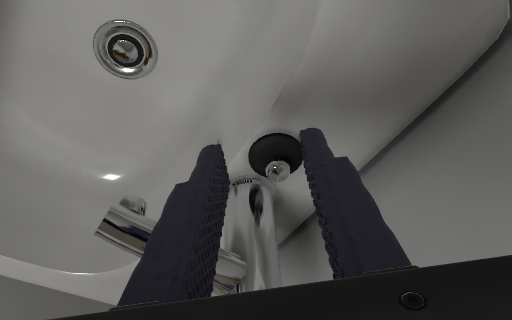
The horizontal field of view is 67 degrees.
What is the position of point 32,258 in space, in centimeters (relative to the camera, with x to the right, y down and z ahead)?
(-24.7, 10.9, 42.7)

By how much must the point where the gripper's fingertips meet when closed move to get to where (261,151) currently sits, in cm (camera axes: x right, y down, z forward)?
(0.0, -0.6, 11.5)

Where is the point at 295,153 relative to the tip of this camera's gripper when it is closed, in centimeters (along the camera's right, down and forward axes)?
(2.9, -0.4, 11.9)

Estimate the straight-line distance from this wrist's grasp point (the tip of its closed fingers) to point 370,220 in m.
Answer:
0.102

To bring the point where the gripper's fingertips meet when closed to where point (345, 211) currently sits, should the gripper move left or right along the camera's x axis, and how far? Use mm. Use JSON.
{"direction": "right", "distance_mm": 23}

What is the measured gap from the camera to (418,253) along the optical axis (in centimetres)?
27.0

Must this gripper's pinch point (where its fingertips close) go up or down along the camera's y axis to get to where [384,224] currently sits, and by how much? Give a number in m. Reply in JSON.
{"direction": "down", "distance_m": 0.020}

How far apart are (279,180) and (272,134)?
0.126ft

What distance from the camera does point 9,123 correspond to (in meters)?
0.453

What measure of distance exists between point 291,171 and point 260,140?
4.4cm

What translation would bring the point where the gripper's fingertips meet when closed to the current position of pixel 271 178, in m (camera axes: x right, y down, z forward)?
(0.009, 0.017, 0.110)

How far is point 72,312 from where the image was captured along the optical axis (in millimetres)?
806

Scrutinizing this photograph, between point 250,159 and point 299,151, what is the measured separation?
0.042 m

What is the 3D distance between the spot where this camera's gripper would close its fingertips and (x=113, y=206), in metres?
0.112

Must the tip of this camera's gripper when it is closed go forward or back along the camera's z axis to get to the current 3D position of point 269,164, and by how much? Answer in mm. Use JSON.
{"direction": "forward", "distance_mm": 107}

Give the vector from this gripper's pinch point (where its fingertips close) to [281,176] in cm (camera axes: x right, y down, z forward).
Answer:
(1.7, 1.5, 10.8)

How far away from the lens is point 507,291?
2.61 inches

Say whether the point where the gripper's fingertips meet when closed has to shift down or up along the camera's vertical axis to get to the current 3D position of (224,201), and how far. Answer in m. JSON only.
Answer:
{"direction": "down", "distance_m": 0.021}

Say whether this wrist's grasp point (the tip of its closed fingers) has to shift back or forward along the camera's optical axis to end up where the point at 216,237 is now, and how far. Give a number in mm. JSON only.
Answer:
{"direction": "back", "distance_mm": 56}

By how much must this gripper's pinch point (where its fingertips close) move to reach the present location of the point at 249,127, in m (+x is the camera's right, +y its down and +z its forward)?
(-0.010, -0.027, 0.126)
